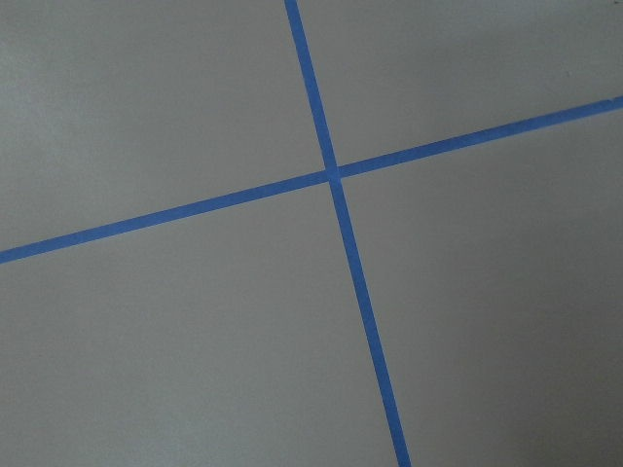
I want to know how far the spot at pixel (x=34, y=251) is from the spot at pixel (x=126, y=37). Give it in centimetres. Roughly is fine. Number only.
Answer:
20
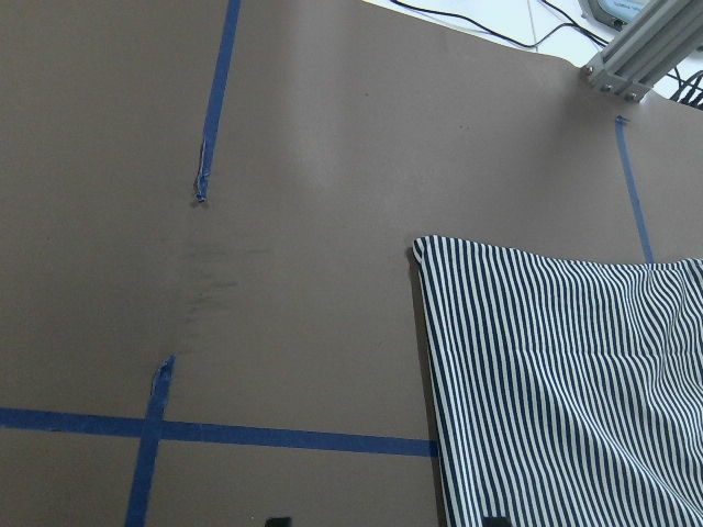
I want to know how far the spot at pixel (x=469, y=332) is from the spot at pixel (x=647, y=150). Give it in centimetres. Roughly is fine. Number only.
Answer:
32
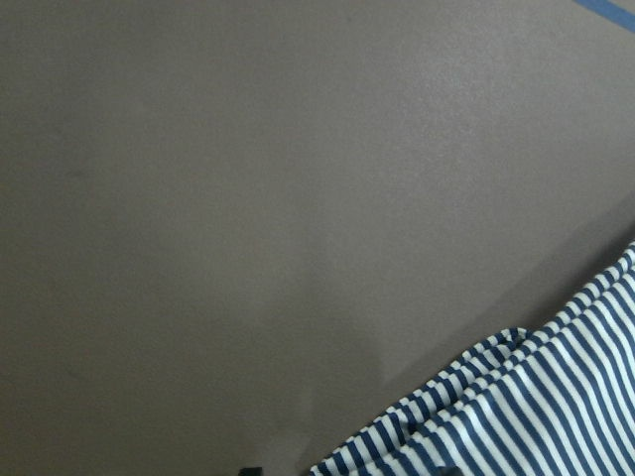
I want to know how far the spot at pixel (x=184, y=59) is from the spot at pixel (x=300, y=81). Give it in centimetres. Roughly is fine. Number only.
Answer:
5
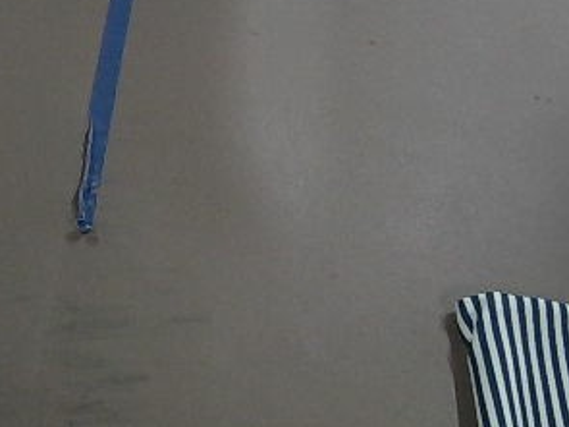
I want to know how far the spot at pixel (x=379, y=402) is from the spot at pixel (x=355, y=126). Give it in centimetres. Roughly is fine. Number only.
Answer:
13
